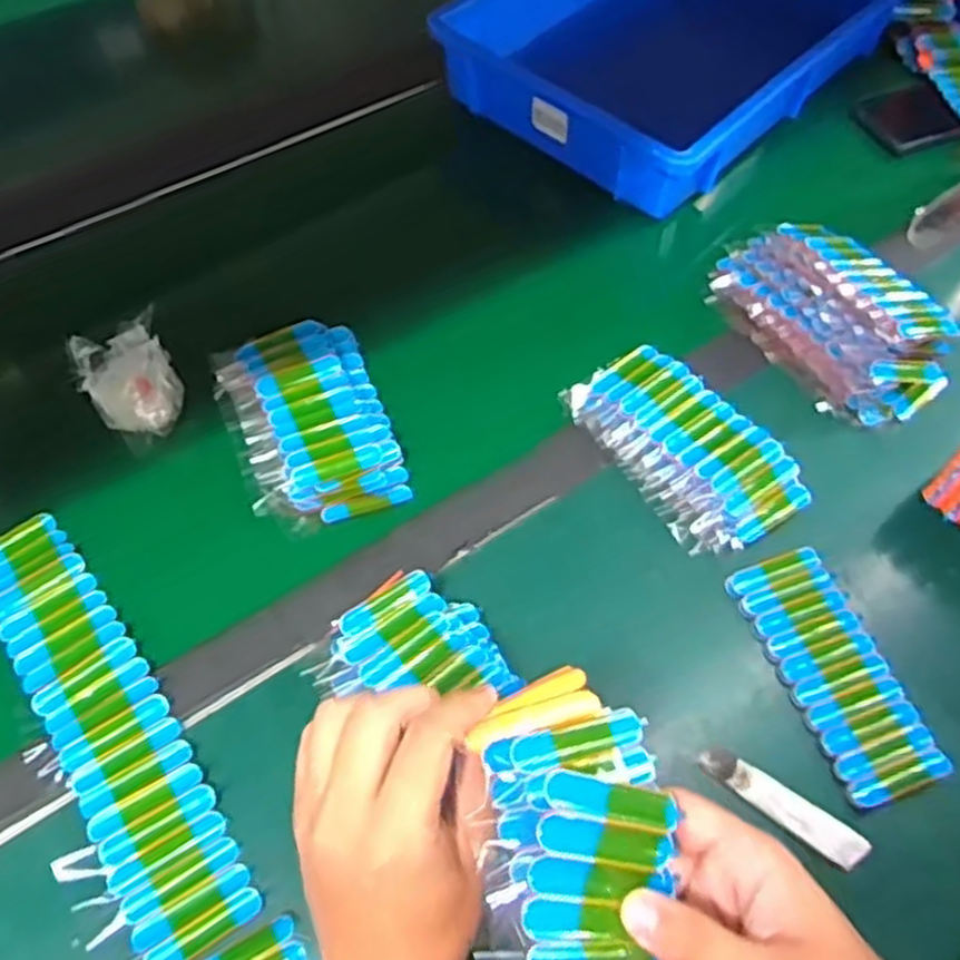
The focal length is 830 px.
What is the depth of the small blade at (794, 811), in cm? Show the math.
Edge pixels: (703, 751), (861, 862)
Actual size ~ 11.0 cm
Size in pixels = sqrt((861 - 703)**2 + (862 - 751)**2) = 193 px
Depth = focal length * actual size / size in pixels = 830 * 11.0 / 193 = 47.3 cm
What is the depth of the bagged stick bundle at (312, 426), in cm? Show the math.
Edge pixels: (279, 328), (344, 521)
Actual size ~ 14.6 cm
Size in pixels = sqrt((344 - 279)**2 + (521 - 328)**2) = 204 px
Depth = focal length * actual size / size in pixels = 830 * 14.6 / 204 = 59.4 cm
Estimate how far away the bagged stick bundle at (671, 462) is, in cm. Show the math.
Edge pixels: (615, 360), (767, 534)
Actual size ~ 16.3 cm
Size in pixels = sqrt((767 - 615)**2 + (534 - 360)**2) = 231 px
Depth = focal length * actual size / size in pixels = 830 * 16.3 / 231 = 58.6 cm
